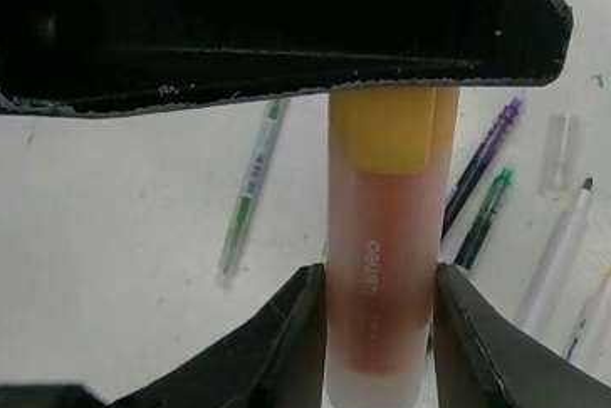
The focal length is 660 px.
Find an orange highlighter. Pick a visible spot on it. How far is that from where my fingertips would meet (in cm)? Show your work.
Where the fingertips would meet: pixel (378, 248), depth ~ 14.9 cm
Orange highlighter: pixel (380, 209), depth ~ 12.6 cm
Ahead = object depth - fingertip depth = 12.6 - 14.9 = -2.3 cm
Right of the fingertips ~ 0.1 cm
Down from the fingertips ~ -1.0 cm
Straight-line distance = sqrt(ahead**2 + right**2 + down**2) = sqrt((-2.3)**2 + 0.1**2 + (-1.0)**2) = 2.5 cm
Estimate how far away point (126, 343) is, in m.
0.386
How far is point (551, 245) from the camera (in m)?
0.340
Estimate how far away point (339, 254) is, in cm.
13.4
